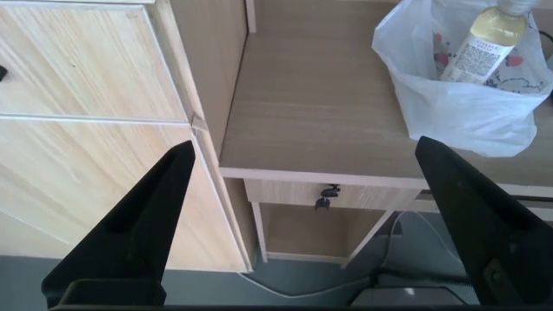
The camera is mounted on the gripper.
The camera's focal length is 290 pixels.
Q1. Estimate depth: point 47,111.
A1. About 12.0 inches.

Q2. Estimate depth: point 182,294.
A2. About 36.4 inches.

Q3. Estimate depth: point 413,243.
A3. About 39.9 inches.

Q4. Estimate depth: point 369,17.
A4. About 24.2 inches.

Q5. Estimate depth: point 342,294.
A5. About 36.4 inches.

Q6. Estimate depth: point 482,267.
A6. About 3.4 inches.

